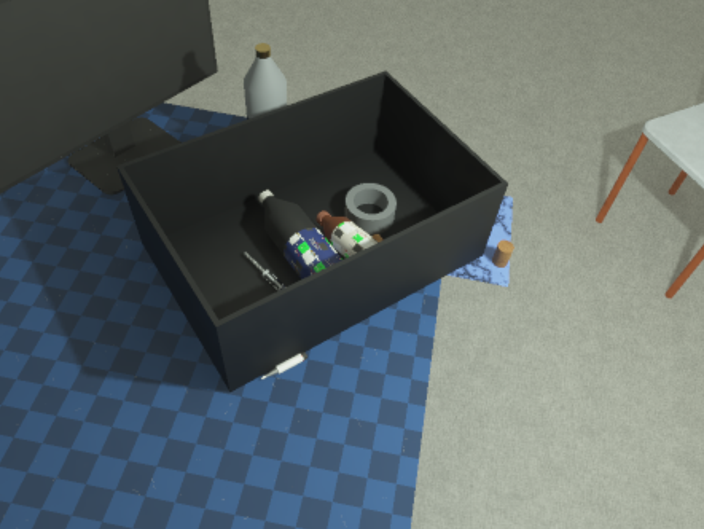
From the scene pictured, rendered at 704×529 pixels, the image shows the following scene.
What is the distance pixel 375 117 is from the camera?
143.5 centimetres

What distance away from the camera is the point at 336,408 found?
43.65 inches

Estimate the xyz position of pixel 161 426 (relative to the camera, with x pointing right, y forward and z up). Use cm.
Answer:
(-32.3, 107.3, -27.5)

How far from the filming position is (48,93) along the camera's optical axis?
3.972ft

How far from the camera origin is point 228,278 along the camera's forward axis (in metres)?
1.263

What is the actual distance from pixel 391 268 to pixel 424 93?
1825 mm

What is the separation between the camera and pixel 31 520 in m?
0.972

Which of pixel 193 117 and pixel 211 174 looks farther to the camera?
pixel 193 117

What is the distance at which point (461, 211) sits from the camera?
1133mm

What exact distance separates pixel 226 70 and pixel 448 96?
99.2 centimetres

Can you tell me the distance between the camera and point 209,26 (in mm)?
1431

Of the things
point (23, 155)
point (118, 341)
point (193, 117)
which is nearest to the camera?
point (118, 341)

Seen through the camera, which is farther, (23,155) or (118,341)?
(23,155)

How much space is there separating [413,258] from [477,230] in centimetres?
16.3

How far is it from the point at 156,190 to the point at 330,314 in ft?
1.386

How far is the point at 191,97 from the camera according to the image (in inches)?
104.41

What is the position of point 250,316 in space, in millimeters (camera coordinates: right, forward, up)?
(-157, 976, -80)

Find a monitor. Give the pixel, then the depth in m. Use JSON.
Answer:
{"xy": [77, 61], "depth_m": 1.220}
